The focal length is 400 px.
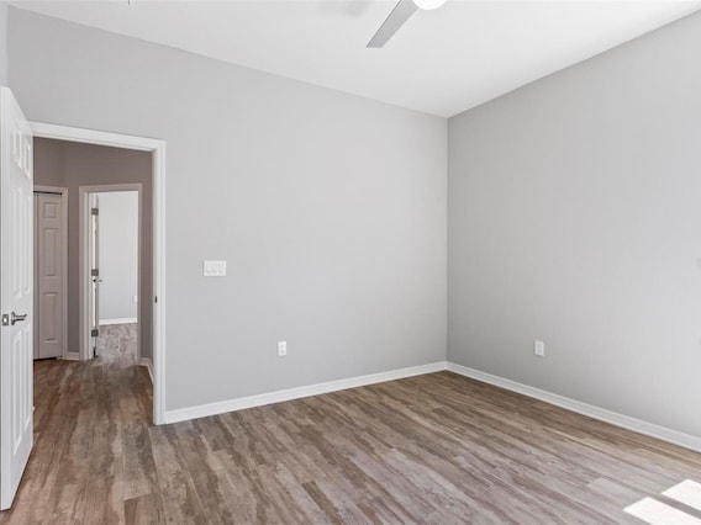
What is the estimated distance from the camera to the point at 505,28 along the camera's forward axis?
2864mm

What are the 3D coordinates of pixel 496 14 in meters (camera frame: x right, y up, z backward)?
(0.97, 1.65, -2.69)

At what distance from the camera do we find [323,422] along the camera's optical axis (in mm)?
3140

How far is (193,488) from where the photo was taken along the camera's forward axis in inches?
86.9

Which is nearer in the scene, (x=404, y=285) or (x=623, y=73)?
(x=623, y=73)

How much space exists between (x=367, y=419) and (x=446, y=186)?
2.80 metres

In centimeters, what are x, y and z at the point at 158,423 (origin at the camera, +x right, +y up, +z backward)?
(-146, -123, -305)

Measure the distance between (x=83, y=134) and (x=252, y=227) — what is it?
53.6 inches

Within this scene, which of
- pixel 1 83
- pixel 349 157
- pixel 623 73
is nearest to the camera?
pixel 1 83

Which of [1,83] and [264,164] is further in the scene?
[264,164]

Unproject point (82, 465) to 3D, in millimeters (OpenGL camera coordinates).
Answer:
(-1628, -1231, -2425)

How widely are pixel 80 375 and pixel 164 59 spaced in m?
3.38

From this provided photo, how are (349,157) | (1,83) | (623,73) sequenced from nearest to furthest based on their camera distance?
(1,83), (623,73), (349,157)

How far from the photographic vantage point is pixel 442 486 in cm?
226

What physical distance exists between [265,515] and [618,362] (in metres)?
2.78

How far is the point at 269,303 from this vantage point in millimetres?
3579

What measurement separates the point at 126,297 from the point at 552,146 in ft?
25.1

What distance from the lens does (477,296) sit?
14.2 feet

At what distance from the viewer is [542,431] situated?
2975 mm

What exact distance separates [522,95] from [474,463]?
323 centimetres

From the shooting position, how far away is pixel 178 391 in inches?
124

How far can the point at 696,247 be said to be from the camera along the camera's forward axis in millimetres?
2707

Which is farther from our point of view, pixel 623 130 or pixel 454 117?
pixel 454 117
